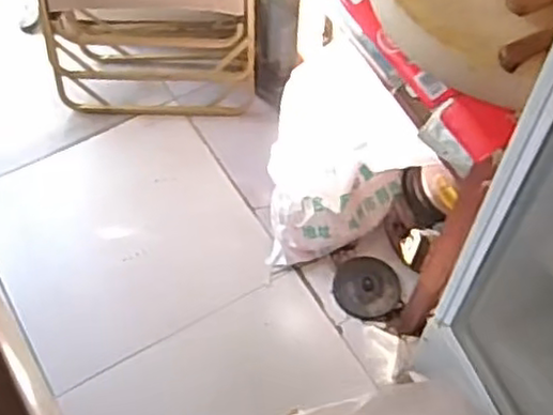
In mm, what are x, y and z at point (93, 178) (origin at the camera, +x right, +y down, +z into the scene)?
(-465, -75, 1846)

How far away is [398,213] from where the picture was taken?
1578mm

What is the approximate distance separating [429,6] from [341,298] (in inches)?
33.09

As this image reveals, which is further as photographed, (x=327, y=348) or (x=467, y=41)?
(x=327, y=348)

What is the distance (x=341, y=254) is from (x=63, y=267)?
65.8 centimetres

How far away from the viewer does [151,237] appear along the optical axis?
5.759 feet

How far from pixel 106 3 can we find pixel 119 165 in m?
0.40

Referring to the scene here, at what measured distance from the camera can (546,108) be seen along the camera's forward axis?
0.76 m

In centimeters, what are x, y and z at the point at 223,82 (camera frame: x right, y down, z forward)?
(-13.8, -32.2, 188.4)

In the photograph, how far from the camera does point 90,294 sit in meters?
1.70

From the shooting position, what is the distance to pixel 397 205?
1.58m

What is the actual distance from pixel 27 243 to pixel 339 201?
752 millimetres

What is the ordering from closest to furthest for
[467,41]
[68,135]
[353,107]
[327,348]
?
[467,41] < [353,107] < [327,348] < [68,135]

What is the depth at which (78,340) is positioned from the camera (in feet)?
5.46

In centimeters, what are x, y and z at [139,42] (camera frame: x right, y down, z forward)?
(-36.4, -44.0, 193.4)

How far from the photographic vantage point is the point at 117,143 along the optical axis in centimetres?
188.8

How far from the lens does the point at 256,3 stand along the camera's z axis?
170.0 centimetres

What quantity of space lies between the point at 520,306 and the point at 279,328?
2.029ft

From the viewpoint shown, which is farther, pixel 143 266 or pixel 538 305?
pixel 143 266

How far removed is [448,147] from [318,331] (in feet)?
2.10

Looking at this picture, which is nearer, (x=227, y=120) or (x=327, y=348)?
(x=327, y=348)

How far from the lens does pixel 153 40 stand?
1923mm

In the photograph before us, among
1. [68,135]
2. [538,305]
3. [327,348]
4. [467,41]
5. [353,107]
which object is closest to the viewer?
[467,41]
